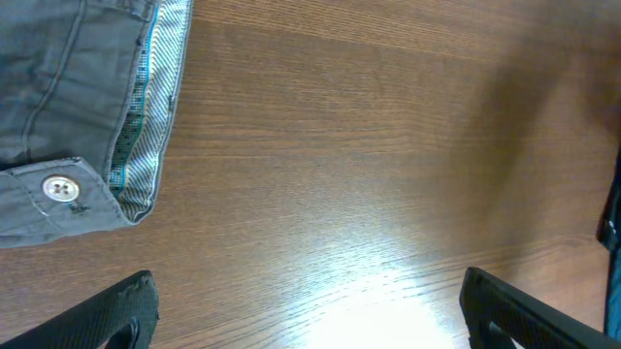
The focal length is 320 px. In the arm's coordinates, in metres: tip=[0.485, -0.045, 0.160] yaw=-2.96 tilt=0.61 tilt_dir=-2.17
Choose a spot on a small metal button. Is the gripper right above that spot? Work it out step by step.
Small metal button: pixel (61, 188)
Where the gripper would land: (214, 209)
Gap right in the image ≈ -0.084 m
Gap up in the image ≈ 0.024 m
Image right, in the arm's axes = (cos(yaw), sin(yaw)) = (cos(-2.96), sin(-2.96)) = (-0.984, -0.181)
Image up, in the arm's axes = (-sin(yaw), cos(yaw)) = (0.181, -0.984)
Move = gap right × image right + gap up × image up = -0.084 × (-0.984, -0.181) + 0.024 × (0.181, -0.984) = (0.087, -0.008) m
Goal = tip + move = (0.485, -0.045) + (0.087, -0.008) = (0.572, -0.053) m
Distance to move = √(0.087² + (-0.008)²) = 0.087 m
Lined up (within 0.02 m)? 0.087 ≥ 0.02, so no
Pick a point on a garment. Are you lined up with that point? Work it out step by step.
Garment: pixel (93, 51)
Where the gripper would land: (214, 209)
Gap right in the image ≈ -0.074 m
Gap up in the image ≈ 0.100 m
Image right, in the arm's axes = (cos(yaw), sin(yaw)) = (cos(-2.96), sin(-2.96)) = (-0.984, -0.181)
Image up, in the arm's axes = (-sin(yaw), cos(yaw)) = (0.181, -0.984)
Move = gap right × image right + gap up × image up = -0.074 × (-0.984, -0.181) + 0.100 × (0.181, -0.984) = (0.091, -0.085) m
Goal = tip + move = (0.485, -0.045) + (0.091, -0.085) = (0.576, -0.130) m
Distance to move = √(0.091² + (-0.085)²) = 0.125 m
Lined up (within 0.02 m)? 0.125 ≥ 0.02, so no
